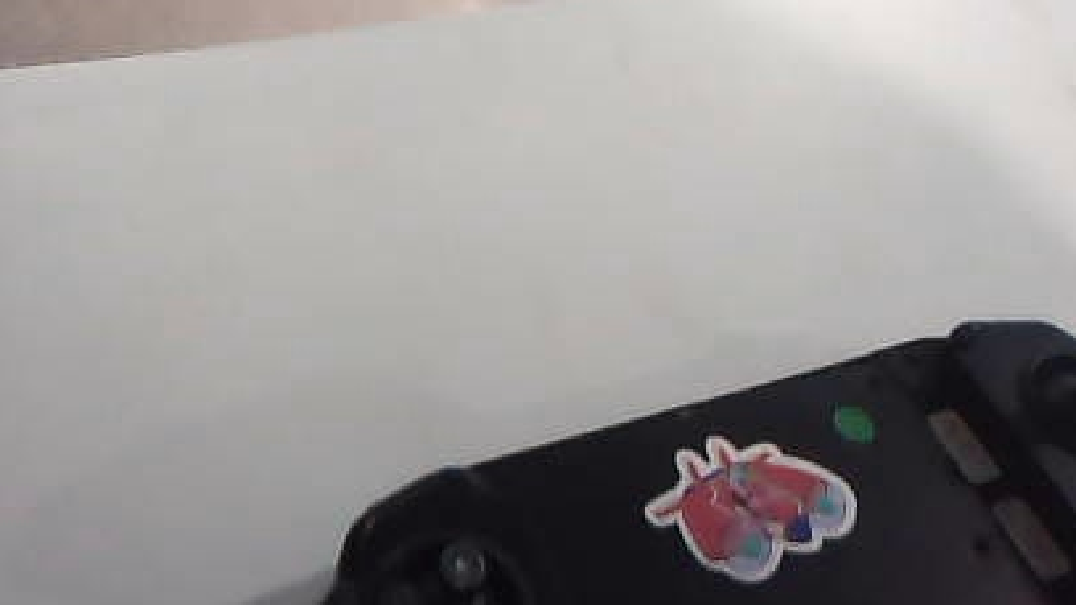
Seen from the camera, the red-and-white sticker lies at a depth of 277mm.
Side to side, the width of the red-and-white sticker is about 34mm.
